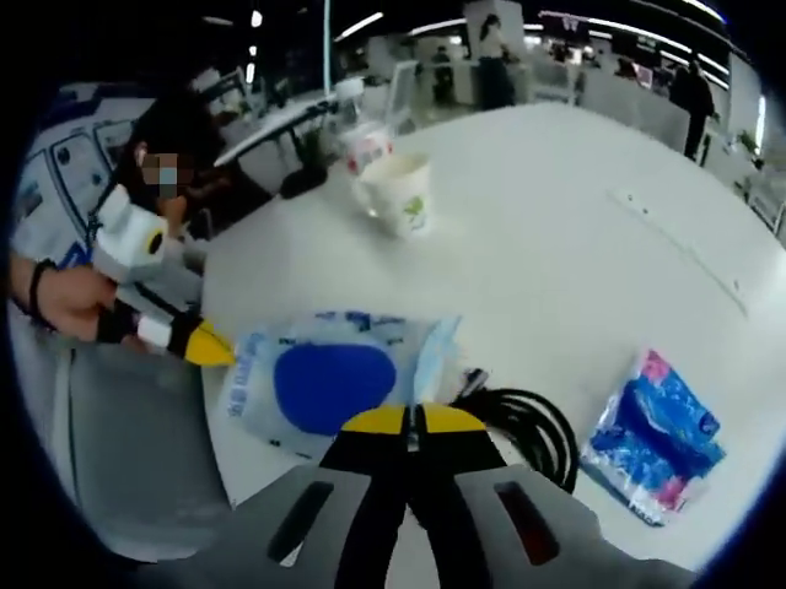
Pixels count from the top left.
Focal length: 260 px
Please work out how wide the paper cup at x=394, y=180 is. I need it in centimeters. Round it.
Probably around 6 cm.
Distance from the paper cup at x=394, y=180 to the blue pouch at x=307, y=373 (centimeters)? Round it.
18 cm or so.
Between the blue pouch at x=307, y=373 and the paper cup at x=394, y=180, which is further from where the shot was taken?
The paper cup is further.
